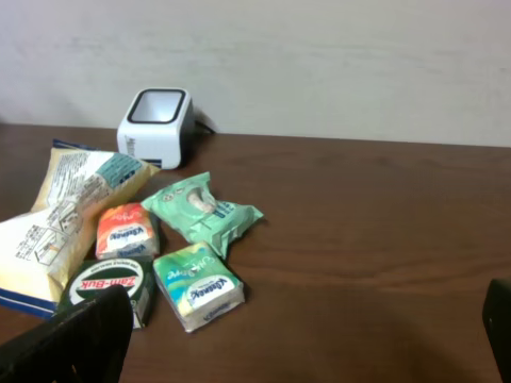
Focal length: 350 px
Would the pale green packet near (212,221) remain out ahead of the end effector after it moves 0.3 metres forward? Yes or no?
no

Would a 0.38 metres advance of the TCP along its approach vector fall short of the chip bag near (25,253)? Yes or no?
no

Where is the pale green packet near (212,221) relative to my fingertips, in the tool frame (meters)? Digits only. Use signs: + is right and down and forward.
(-0.090, 0.097, 0.222)

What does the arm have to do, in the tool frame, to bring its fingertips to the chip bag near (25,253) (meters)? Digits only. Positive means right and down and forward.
(-0.231, 0.095, 0.162)

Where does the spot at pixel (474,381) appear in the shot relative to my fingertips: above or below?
below

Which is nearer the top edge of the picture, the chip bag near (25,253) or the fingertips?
the chip bag near (25,253)

